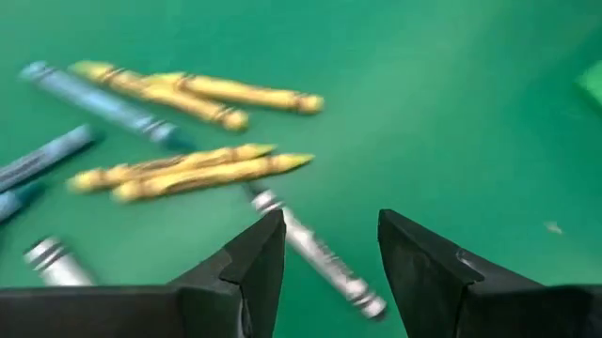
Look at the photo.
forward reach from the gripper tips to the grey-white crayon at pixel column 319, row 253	0.033 m
